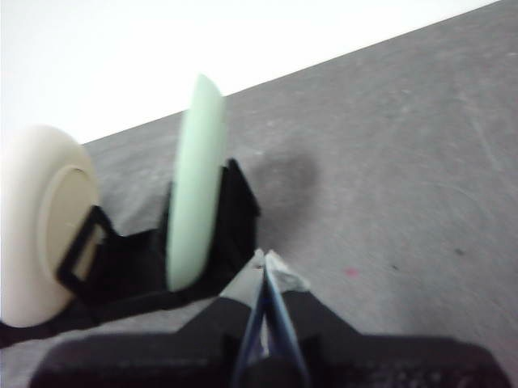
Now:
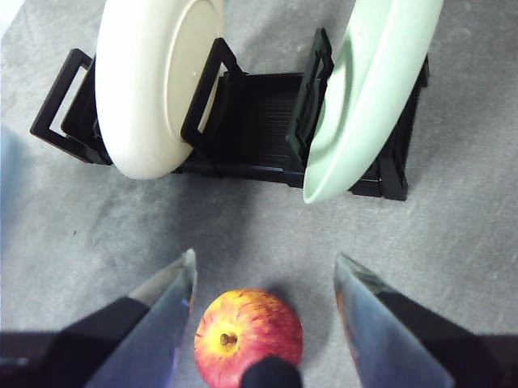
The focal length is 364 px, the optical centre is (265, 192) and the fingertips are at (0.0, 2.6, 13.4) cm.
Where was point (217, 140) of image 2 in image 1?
[96, 289]
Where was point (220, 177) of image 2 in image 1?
[97, 325]
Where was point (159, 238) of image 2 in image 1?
out of view
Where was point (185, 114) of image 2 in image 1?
[60, 256]
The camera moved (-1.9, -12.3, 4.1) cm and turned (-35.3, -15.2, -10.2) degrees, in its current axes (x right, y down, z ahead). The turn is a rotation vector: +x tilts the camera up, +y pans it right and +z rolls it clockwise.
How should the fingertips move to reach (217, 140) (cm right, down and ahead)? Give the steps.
Match in image 1: (96, 289)
Lens distortion: small
Without the rotation = (96, 289) rotated by (35.3, 15.2, 10.2) degrees = (206, 35)
Disparity in y = 35 - 140 = -105 px
Pixels from centre = 35 - 192 = -157 px
Depth = (focal length · move down - pixels from centre · move ahead) / disparity = (364 · (-12.3) - (-157) · 4.1) / (-105) = (-4477.2 - (-643.7)) / (-105) = -3833.5 / (-105) = 36.5 cm
Right of the camera = (x - centre x) · depth / focal length = (217 - 265) · 36.5 / 364 = -4.8 cm
Down from the camera = (y - centre y) · depth / focal length = (140 - 192) · 36.5 / 364 = -5.2 cm
Offset = (right, down, depth) - fingertips = (-4.8, -5.2, 36.5) - (0.0, 2.6, 13.4) = (-4.8, -7.8, 23.1) cm
Would closing now pinch that exact spot? no
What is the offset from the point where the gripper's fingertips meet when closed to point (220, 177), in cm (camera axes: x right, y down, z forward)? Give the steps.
Match in image 1: (97, 325)
Lens distortion: small
Without the rotation = (97, 325) rotated by (35.3, 15.2, 10.2) degrees = (207, 70)
Disparity in y = 70 - 177 = -107 px
Pixels from centre = 70 - 192 = -122 px
Depth = (focal length · move down - pixels from centre · move ahead) / disparity = (364 · (-12.3) - (-122) · 4.1) / (-107) = (-4477.2 - (-500.2)) / (-107) = -3977 / (-107) = 37.2 cm
Right of the camera = (x - centre x) · depth / focal length = (220 - 265) · 37.2 / 364 = -4.6 cm
Down from the camera = (y - centre y) · depth / focal length = (177 - 192) · 37.2 / 364 = -1.5 cm
Offset = (right, down, depth) - fingertips = (-4.6, -1.5, 37.2) - (0.0, 2.6, 13.4) = (-4.6, -4.1, 23.8) cm
Would closing now pinch that exact spot? no
